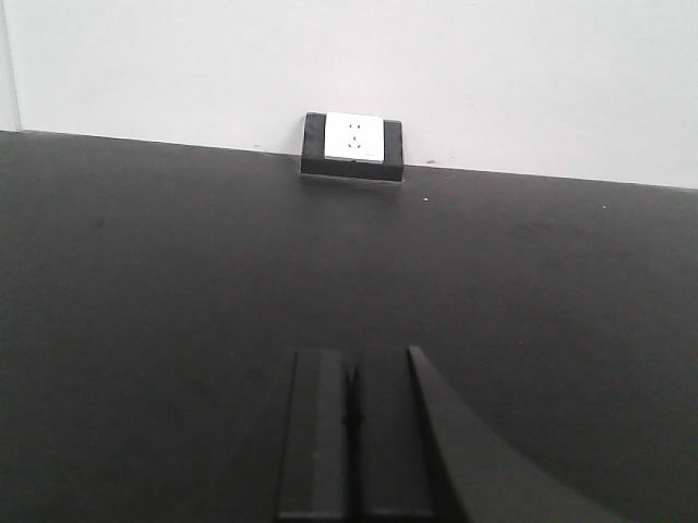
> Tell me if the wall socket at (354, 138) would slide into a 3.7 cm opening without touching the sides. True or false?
false
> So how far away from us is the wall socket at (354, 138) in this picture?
77.7 cm
